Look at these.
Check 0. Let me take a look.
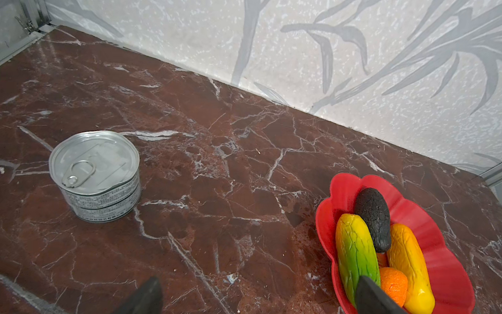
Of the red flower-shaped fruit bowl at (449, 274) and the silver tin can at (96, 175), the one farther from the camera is the red flower-shaped fruit bowl.
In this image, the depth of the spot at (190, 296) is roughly 0.24 metres.
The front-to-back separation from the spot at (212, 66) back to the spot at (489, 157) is 0.12 metres.
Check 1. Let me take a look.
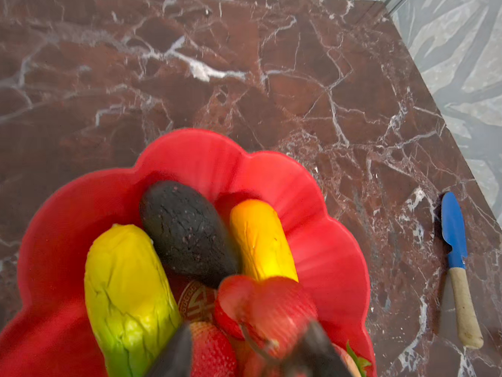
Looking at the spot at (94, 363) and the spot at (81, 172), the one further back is the spot at (81, 172).
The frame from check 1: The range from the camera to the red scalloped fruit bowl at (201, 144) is 0.19 metres.
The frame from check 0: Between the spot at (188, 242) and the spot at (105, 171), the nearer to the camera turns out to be the spot at (105, 171).
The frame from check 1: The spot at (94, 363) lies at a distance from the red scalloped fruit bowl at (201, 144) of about 0.15 metres.
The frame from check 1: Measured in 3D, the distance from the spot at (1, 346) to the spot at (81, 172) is 0.12 metres.
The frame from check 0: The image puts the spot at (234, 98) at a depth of 0.47 metres.
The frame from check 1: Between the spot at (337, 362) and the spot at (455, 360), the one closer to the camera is the spot at (337, 362).
